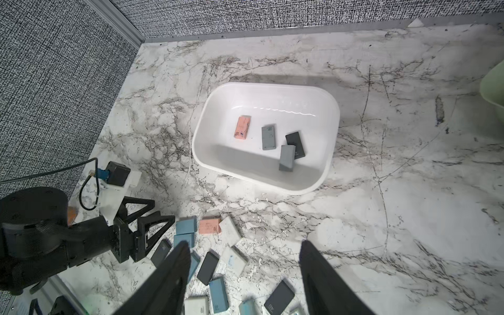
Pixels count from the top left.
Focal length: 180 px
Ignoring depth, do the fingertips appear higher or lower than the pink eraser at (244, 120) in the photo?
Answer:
The fingertips are lower in the photo.
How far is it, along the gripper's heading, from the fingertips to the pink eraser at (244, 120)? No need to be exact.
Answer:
About 31 cm.
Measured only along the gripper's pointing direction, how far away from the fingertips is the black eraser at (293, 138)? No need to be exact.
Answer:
24 cm from the fingertips.
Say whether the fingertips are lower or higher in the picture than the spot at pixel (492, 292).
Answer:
In the picture, the fingertips appear higher than the spot at pixel (492, 292).
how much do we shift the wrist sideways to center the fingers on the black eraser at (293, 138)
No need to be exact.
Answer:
I'd say 9 cm right.
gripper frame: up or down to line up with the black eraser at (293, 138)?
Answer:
You'd move down.
